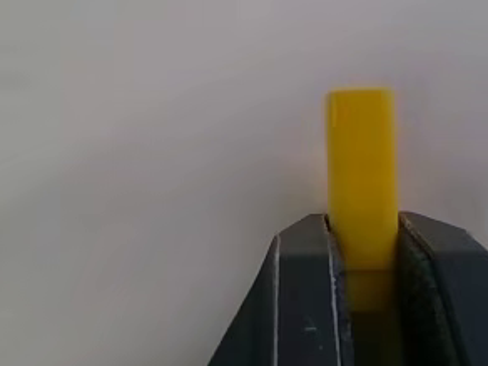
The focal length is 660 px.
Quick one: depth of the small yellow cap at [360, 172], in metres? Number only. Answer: 0.091
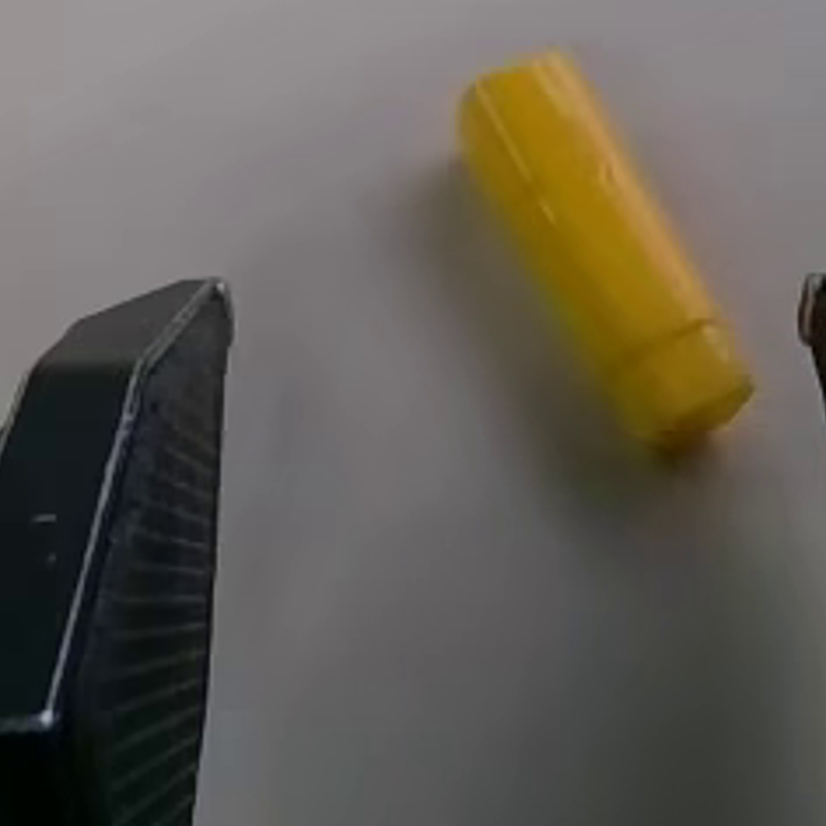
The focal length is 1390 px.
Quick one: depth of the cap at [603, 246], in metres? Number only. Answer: 0.113
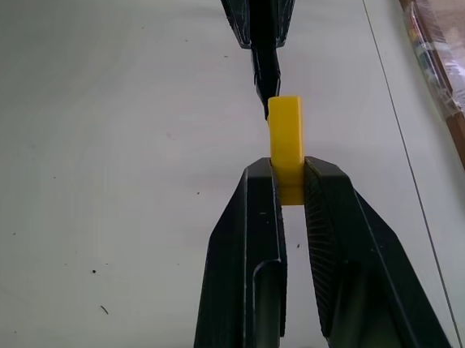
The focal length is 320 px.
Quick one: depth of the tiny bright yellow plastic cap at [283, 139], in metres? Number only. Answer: 0.096
